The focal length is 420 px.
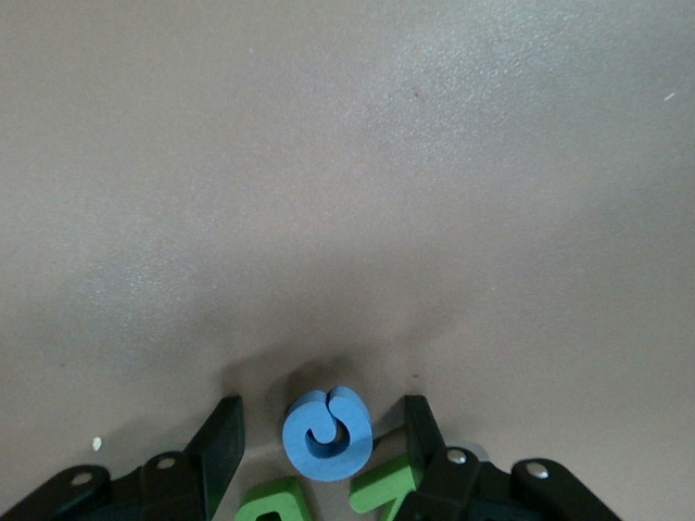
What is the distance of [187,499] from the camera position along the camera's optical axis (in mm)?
90

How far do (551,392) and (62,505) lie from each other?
14.9cm

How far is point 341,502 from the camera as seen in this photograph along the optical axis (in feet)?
0.52

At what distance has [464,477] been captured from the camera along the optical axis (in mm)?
104

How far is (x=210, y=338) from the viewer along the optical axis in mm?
149

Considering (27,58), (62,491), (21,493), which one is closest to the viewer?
(62,491)

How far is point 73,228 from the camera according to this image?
0.14 m

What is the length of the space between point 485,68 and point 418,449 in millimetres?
121

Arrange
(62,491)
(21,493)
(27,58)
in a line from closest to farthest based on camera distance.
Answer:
(62,491) → (27,58) → (21,493)

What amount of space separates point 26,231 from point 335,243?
10.7 cm

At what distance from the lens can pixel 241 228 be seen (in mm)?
144

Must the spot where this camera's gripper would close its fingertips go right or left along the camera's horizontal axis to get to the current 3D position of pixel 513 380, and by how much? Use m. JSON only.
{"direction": "right", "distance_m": 0.069}

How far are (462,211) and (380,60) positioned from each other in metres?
0.06

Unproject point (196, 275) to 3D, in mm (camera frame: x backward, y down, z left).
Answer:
(-146, 5, 54)

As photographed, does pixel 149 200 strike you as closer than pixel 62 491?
No

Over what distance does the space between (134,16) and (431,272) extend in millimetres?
129

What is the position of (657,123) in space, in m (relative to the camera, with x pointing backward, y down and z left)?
(-0.138, -0.046, -0.102)

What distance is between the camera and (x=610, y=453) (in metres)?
0.15

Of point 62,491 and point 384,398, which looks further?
point 384,398

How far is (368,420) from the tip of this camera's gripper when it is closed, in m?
0.03

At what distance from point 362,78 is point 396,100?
0.044 ft

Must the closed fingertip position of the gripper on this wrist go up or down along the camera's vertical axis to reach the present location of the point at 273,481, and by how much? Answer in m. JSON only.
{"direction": "down", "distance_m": 0.023}

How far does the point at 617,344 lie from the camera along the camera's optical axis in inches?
5.83

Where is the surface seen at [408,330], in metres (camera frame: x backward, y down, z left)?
(-0.148, 0.024, -0.021)

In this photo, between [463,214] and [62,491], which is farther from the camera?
[463,214]

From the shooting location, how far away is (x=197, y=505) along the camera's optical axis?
0.291 ft

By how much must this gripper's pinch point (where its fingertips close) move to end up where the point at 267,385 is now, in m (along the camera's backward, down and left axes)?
(0.012, -0.015, 0.019)
